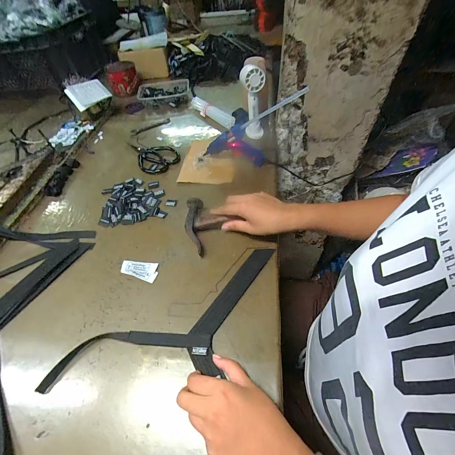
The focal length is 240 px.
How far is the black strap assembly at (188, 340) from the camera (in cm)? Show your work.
Endpoints: (35, 389), (267, 264)
Physical span ~ 38.0 cm
Apparent span = sqrt((267 - 35)**2 + (389 - 264)**2) = 264 px
Depth = focal length * physical span / apparent span = 240 * 38.0 / 264 = 34.5 cm
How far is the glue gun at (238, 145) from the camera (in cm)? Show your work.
Endpoints: (207, 147), (265, 160)
Physical span ~ 13.6 cm
Apparent span = sqrt((265 - 207)**2 + (160 - 147)**2) = 59 px
Depth = focal length * physical span / apparent span = 240 * 13.6 / 59 = 55.3 cm
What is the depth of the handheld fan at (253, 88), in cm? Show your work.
Endpoints: (252, 64), (252, 139)
Physical span ~ 19.2 cm
Apparent span = 139 - 64 = 75 px
Depth = focal length * physical span / apparent span = 240 * 19.2 / 75 = 61.4 cm
